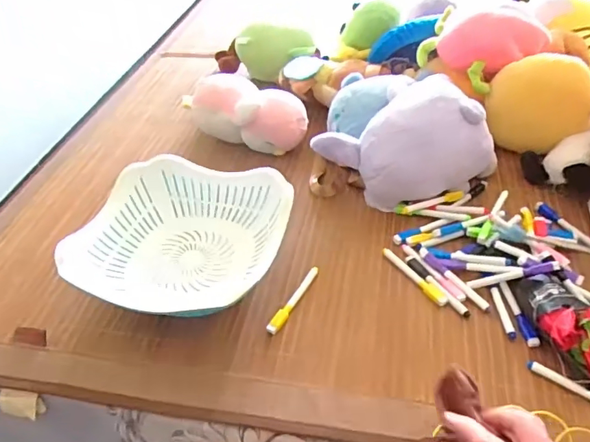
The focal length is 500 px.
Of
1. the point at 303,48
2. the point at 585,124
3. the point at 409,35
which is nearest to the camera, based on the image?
the point at 585,124

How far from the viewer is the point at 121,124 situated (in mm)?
1029

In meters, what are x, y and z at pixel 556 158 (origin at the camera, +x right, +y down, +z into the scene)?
(0.402, -0.096, 0.764)

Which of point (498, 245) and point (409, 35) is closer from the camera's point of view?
point (498, 245)

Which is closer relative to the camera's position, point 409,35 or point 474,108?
point 474,108

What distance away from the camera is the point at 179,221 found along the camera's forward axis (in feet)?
2.46

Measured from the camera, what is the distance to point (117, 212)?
2.311 ft

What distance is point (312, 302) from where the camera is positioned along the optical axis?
0.63 meters

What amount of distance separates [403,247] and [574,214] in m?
0.27

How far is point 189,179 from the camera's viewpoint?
748mm

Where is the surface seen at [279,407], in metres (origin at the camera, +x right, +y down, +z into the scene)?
(-0.016, 0.202, 0.538)

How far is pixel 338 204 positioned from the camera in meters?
0.78

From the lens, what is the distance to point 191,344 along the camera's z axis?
0.62 meters

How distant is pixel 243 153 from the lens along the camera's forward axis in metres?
0.91

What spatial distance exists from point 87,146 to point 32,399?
546mm

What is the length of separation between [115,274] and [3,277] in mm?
210

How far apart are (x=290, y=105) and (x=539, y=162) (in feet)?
1.36

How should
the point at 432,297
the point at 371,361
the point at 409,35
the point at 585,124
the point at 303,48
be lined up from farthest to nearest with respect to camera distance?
the point at 303,48 > the point at 409,35 > the point at 585,124 > the point at 432,297 > the point at 371,361

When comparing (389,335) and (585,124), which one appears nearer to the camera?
(389,335)

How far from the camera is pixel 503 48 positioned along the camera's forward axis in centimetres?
81.0

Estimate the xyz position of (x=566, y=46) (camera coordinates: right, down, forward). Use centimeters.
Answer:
(47.7, -30.6, 87.1)

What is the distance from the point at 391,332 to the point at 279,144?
0.40 meters

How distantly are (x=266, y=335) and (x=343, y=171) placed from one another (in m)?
0.34
